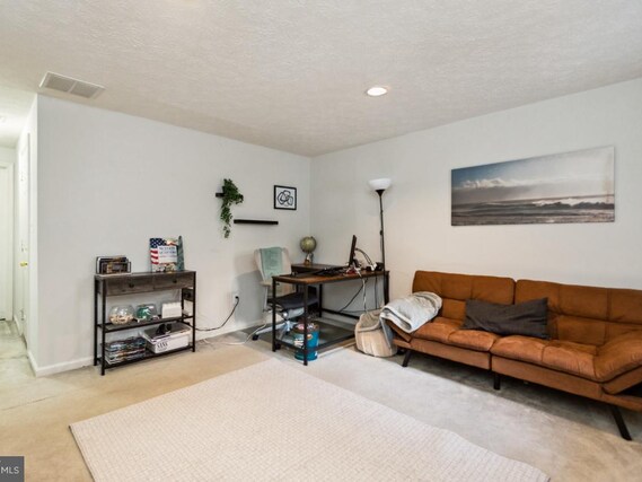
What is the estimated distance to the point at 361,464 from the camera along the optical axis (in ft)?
5.81

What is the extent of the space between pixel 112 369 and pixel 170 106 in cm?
243

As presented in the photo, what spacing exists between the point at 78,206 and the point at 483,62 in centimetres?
348

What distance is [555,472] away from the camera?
5.81ft

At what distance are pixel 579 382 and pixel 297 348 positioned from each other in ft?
7.02

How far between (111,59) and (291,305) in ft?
8.48

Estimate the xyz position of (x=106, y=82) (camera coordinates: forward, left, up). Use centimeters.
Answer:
(253, 167, 123)

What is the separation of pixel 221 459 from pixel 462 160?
11.0 feet

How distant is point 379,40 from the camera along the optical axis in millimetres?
2047

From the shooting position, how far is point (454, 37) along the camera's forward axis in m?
2.04

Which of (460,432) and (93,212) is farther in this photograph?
(93,212)

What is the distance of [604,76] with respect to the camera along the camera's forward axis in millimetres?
2594

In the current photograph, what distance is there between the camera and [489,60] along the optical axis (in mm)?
2324

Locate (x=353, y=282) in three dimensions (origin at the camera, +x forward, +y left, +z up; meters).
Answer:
(4.48, -0.43, -0.56)

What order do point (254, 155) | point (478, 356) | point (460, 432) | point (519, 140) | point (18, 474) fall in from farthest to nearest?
point (254, 155), point (519, 140), point (478, 356), point (460, 432), point (18, 474)

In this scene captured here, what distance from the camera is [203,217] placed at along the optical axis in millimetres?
3824

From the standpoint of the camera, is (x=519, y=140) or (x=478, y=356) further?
(x=519, y=140)

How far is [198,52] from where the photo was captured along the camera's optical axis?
2.12 metres

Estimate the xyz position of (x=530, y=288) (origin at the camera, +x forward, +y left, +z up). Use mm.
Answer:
(2971, -1802, -409)

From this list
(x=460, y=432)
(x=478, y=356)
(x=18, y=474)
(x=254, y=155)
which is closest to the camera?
(x=18, y=474)

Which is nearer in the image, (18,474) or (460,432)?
(18,474)

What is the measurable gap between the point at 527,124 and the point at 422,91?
3.60ft

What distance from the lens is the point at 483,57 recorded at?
2276 mm
